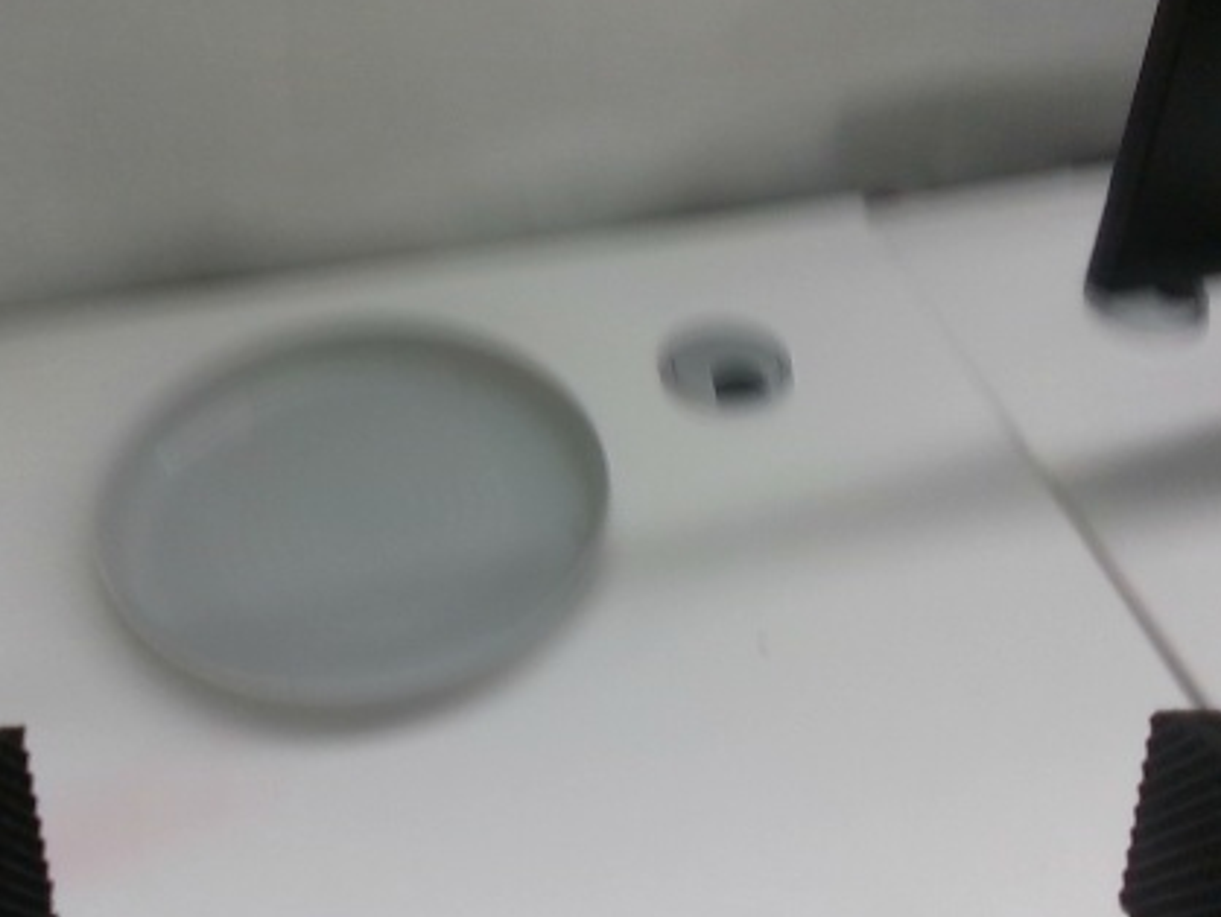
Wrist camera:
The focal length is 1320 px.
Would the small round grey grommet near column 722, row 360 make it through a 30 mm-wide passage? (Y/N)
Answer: N
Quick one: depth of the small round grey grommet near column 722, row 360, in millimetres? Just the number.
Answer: 554
